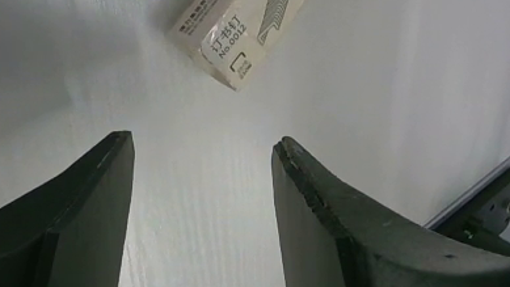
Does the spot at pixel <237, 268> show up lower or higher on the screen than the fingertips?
lower
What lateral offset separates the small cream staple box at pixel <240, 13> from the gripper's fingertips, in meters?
right: 0.013 m
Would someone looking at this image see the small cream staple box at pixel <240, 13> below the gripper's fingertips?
no
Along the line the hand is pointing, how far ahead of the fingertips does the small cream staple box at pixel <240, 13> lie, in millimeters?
41 mm
